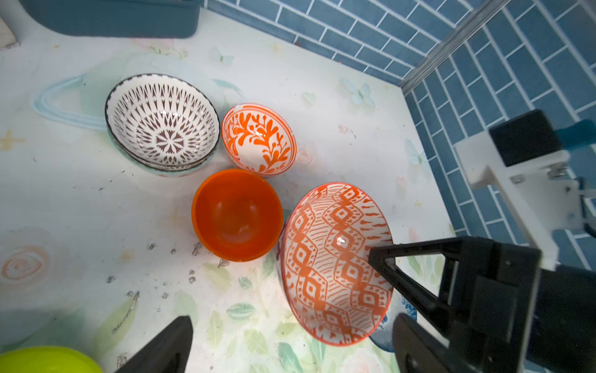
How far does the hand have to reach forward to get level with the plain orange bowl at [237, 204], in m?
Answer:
0.20 meters.
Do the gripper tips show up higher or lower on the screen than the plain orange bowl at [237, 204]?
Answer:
Lower.
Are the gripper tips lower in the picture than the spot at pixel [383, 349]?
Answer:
No.
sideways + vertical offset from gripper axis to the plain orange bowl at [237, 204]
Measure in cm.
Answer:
Left: 8 centimeters, then down: 5 centimeters.
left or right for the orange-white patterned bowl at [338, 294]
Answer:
Right.
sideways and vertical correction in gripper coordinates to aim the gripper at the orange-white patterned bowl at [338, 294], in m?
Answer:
Right: 0.04 meters, then down: 0.07 meters.
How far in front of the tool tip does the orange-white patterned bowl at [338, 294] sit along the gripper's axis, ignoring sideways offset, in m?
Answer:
0.08 meters.
